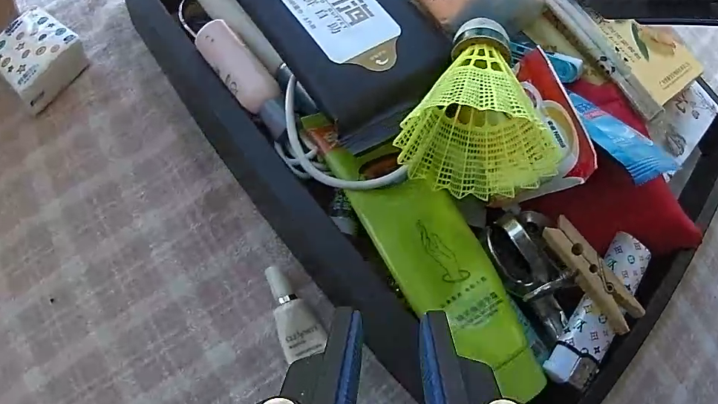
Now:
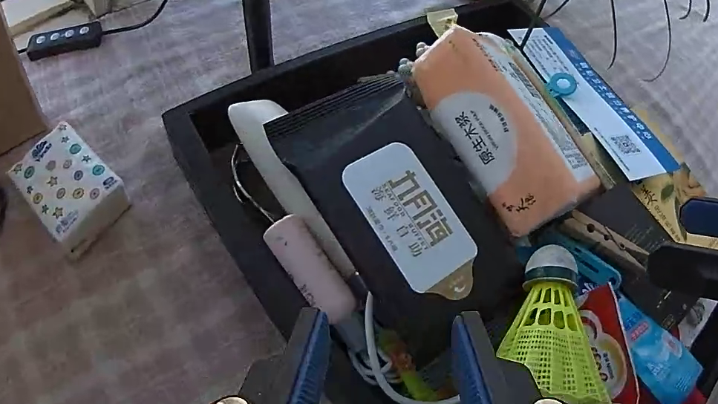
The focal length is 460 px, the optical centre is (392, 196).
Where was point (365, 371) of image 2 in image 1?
[291, 161]
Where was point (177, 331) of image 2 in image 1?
[120, 163]
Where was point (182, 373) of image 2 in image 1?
[121, 202]
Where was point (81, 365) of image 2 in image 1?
[29, 207]
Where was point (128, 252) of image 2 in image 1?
[83, 103]
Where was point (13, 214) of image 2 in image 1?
out of view
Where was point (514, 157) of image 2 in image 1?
out of view
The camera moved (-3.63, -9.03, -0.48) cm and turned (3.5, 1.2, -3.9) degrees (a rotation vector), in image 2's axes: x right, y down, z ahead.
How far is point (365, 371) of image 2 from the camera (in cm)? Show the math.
In image 1: (291, 161)
Lens distortion: too large to triangulate
Estimated depth ≈ 20.0 cm
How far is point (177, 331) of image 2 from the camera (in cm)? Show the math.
In image 1: (120, 163)
Lens distortion: too large to triangulate
Estimated depth ≈ 22.8 cm
